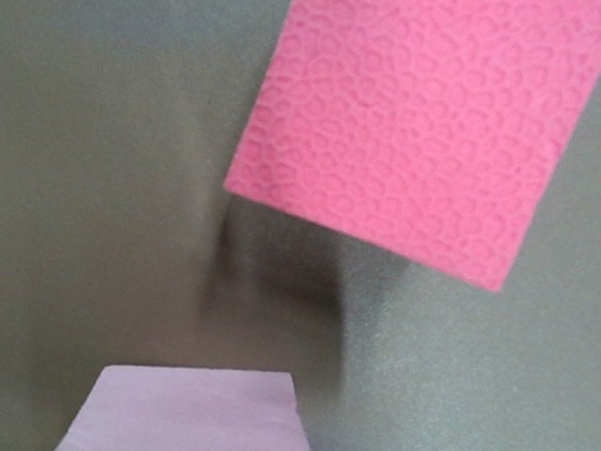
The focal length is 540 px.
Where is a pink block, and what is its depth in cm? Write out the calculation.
Pixel: (435, 70)
Endpoints: (281, 33), (567, 141)
Span in pixels = √((567 − 281)² + (141 − 33)²) = 306 px
Physical span ≈ 5.8 cm
Distance from the camera = focal length × physical span / span in pixels = 540 × 5.8 / 306 = 10.2 cm
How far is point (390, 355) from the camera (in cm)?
16.9
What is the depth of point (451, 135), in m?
0.103
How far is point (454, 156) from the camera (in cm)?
10.3
